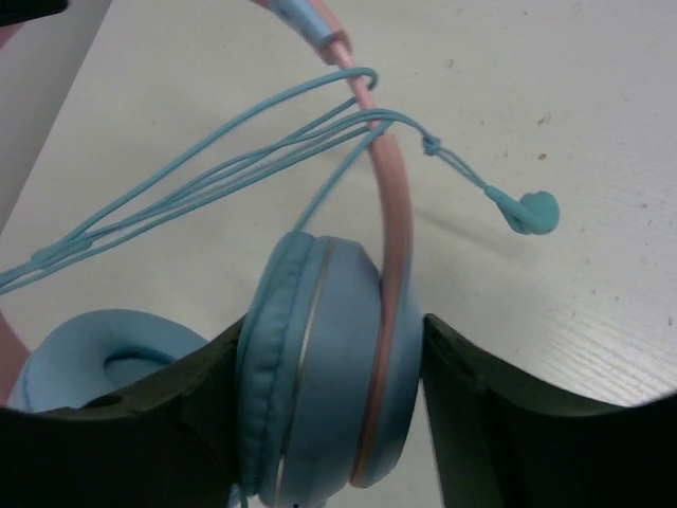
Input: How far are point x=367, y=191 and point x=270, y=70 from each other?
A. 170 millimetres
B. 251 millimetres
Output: A
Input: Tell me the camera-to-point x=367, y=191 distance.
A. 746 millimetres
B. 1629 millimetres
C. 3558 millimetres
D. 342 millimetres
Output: D
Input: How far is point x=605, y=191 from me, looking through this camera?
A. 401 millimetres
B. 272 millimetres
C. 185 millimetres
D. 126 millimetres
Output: B
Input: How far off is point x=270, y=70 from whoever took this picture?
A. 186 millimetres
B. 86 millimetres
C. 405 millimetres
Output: C
